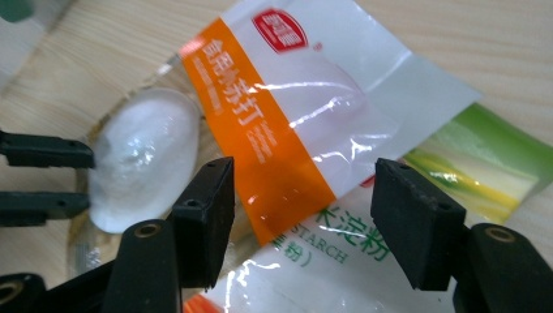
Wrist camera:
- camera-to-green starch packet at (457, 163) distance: 0.121 m
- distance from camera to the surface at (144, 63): 0.229 m
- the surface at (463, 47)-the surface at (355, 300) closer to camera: the surface at (355, 300)
